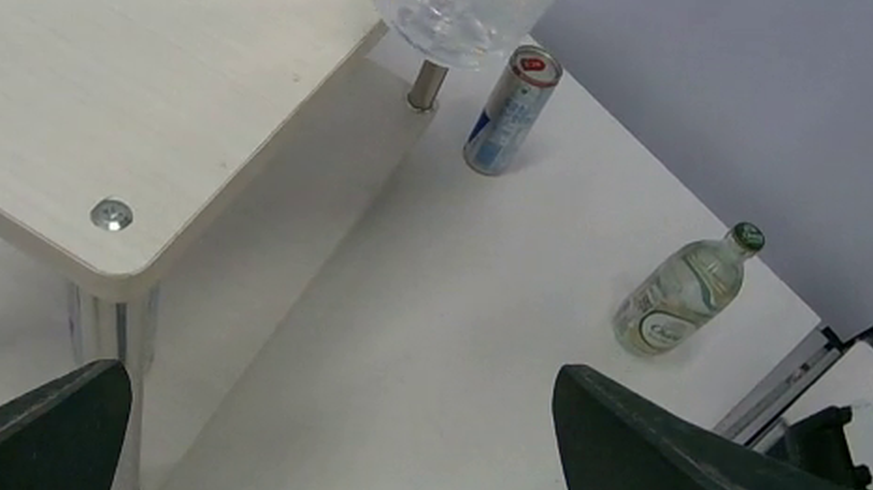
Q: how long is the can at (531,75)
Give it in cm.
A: 13.3 cm
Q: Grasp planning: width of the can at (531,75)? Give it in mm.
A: 47 mm
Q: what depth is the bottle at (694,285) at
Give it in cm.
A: 61.8 cm
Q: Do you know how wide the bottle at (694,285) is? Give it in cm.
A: 6.0 cm
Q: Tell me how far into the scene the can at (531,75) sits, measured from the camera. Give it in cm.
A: 67.8 cm
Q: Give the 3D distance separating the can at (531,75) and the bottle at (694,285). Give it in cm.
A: 24.0 cm
